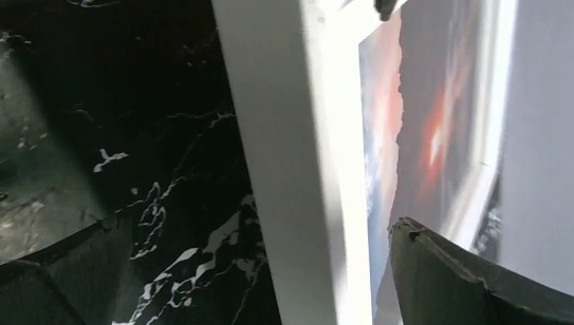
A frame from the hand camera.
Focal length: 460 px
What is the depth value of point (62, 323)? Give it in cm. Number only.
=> 10.1
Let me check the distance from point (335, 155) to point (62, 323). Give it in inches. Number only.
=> 3.0
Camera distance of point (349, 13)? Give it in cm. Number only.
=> 11.9
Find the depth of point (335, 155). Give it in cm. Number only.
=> 12.0
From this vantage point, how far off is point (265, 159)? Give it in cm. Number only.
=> 12.3
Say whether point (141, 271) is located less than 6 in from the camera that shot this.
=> No
